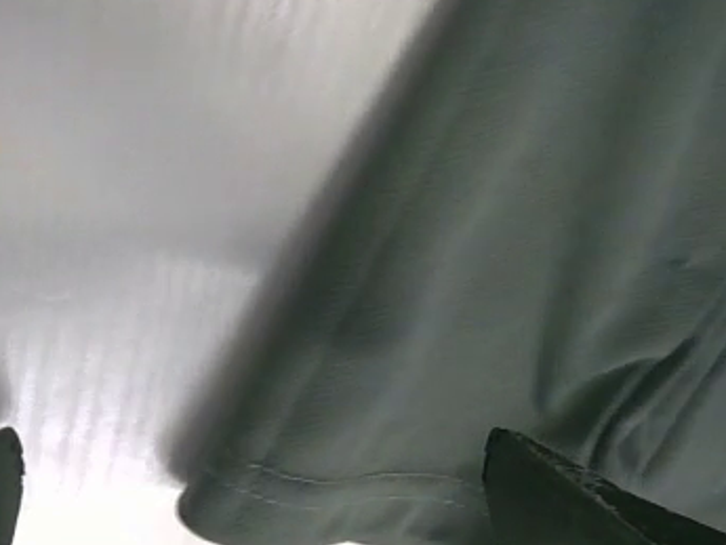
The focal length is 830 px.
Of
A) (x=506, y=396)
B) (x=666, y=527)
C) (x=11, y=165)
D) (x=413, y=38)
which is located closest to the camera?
(x=666, y=527)

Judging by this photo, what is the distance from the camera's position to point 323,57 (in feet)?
0.454

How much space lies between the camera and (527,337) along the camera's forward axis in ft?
0.628

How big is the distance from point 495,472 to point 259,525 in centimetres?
6.9

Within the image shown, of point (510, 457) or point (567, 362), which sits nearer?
point (510, 457)

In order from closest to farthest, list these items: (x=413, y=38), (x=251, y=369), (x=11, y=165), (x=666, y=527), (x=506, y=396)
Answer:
(x=666, y=527) → (x=11, y=165) → (x=413, y=38) → (x=251, y=369) → (x=506, y=396)

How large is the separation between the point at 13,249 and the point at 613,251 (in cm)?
12.3

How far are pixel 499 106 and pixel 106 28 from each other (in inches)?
2.83

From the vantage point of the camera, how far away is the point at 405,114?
0.150 metres

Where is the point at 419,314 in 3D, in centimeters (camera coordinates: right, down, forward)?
(1.1, 0.9, 17.4)

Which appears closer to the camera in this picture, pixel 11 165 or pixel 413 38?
pixel 11 165

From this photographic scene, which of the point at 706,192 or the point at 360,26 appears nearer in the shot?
the point at 360,26

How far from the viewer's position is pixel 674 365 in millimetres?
215

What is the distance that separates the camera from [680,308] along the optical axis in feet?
0.670

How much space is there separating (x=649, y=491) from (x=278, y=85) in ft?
0.562

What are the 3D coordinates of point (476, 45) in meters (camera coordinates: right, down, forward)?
(0.019, -0.039, 0.149)

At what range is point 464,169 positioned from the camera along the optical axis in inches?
6.30

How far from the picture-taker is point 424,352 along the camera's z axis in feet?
0.593

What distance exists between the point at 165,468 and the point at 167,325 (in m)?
0.037

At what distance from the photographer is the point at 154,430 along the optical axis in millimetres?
163

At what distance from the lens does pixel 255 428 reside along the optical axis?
17.2cm

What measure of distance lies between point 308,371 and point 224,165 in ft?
0.167

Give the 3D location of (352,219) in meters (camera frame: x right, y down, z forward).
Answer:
(-0.002, -0.010, 0.157)
